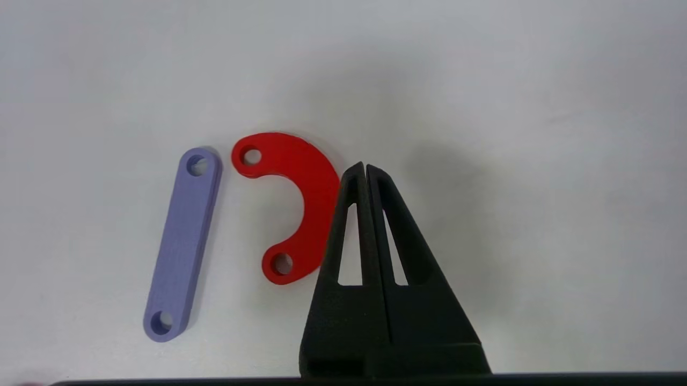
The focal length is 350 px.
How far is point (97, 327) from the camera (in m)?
0.163
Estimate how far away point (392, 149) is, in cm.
16.3
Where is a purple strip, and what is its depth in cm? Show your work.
Location: (183, 244)
Edge pixels: (161, 342), (205, 147)
Span in the image = sqrt((205 - 161)**2 + (342 - 147)**2) = 200 px
Physical span ~ 8.9 cm
Distance from the camera = focal length * physical span / span in the image = 350 * 8.9 / 200 = 15.6 cm
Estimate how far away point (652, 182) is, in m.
0.150
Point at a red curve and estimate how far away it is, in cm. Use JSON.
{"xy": [319, 200], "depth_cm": 15.4}
